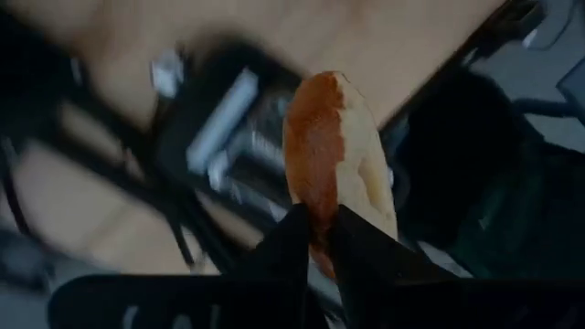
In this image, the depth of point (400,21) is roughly 0.384 metres.
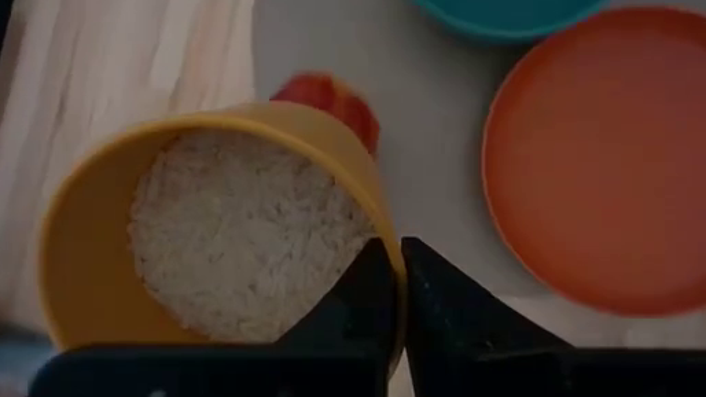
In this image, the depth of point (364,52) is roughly 0.320 metres.
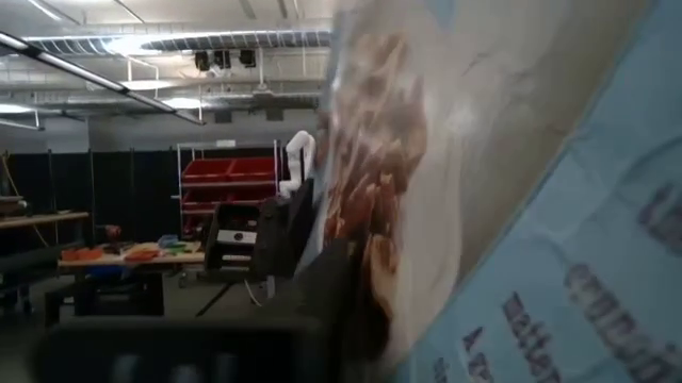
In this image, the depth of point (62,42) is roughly 3.768 metres.
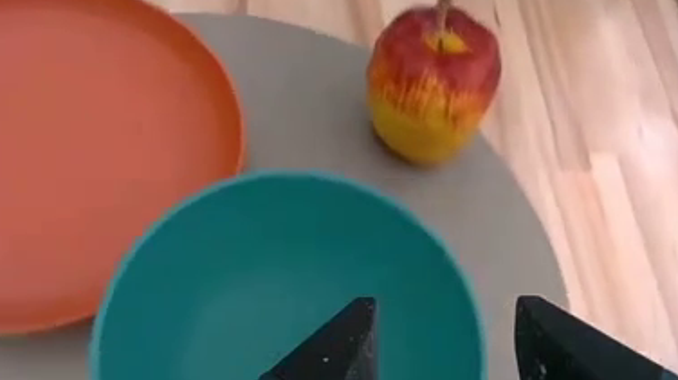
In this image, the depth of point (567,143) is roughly 0.390 metres.
